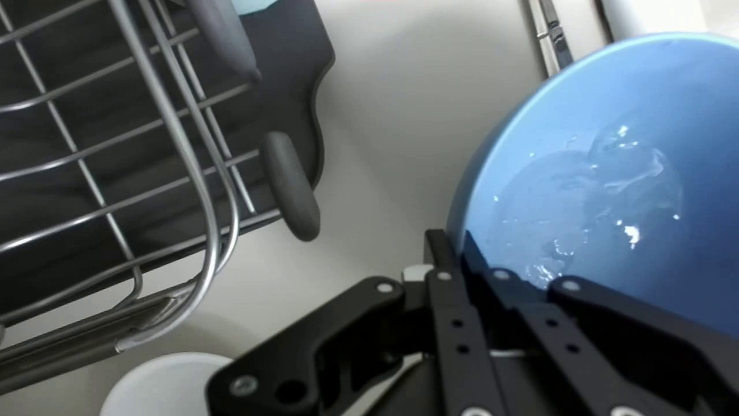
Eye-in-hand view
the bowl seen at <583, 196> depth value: 18.4cm
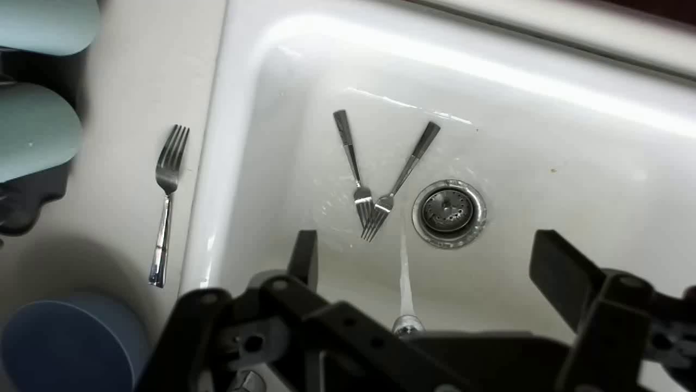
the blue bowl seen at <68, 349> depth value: 53.2cm
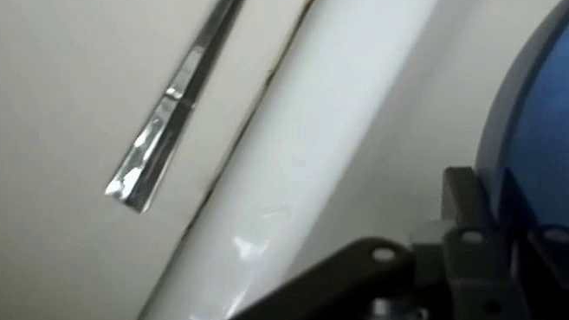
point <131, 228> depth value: 29.7cm
